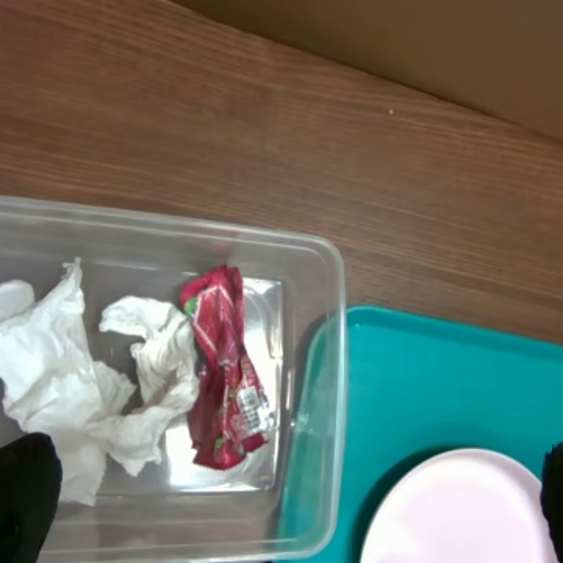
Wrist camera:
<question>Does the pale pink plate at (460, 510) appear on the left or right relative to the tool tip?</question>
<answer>Right, I think.</answer>
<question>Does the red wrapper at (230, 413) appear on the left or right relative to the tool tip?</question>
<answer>Left, I think.</answer>
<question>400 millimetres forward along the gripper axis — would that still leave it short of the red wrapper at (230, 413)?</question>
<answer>no</answer>
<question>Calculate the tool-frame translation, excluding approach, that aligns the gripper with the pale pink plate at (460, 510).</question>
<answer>Move 5.0 inches right and 11.0 inches down.</answer>
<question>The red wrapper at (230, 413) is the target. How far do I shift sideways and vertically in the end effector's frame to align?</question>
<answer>You'd move 2.0 inches left and 6.3 inches down.</answer>
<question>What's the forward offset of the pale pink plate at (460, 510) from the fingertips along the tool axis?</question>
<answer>Around 8.7 inches forward.</answer>
